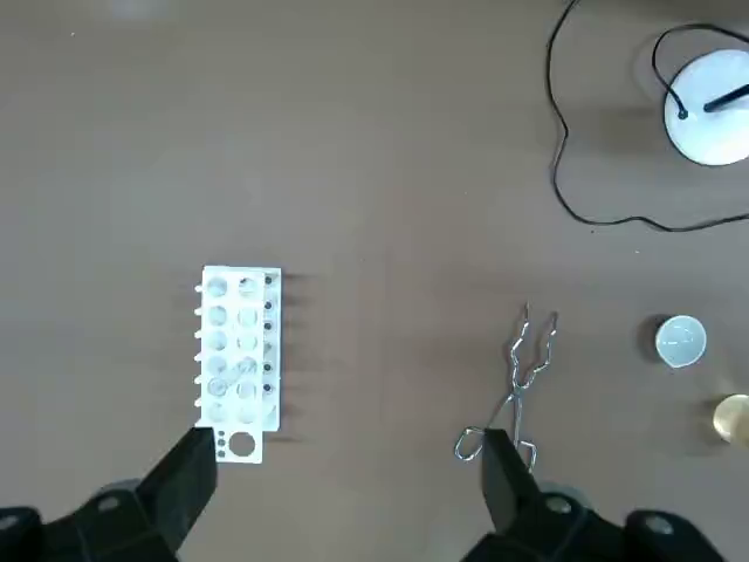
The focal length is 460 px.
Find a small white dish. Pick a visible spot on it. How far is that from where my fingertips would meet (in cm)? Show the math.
Where the fingertips would meet: at (352, 434), depth ≈ 15.6 cm
Small white dish: at (680, 338), depth ≈ 58.5 cm
Ahead = object depth − fingertip depth = 58.5 − 15.6 = 42.9 cm
Right of the fingertips ≈ 40.3 cm
Down from the fingertips ≈ 1.6 cm
Distance = √(ahead² + right² + down²) = √(42.9² + 40.3² + 1.6²) = 58.9 cm
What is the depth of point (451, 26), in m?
0.567
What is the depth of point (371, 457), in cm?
62.3
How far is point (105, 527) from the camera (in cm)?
8.9
